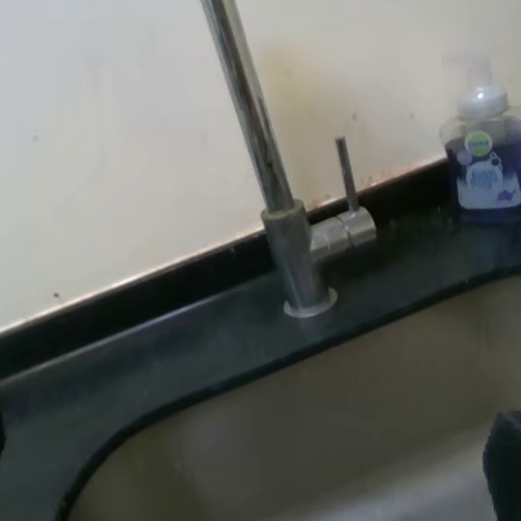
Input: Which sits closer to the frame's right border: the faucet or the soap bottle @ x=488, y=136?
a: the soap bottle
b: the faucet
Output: a
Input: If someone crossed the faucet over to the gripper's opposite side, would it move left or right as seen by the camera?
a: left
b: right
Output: a
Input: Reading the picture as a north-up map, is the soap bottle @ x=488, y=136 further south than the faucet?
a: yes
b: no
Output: b
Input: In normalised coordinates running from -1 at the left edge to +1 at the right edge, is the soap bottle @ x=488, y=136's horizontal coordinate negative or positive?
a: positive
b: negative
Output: a
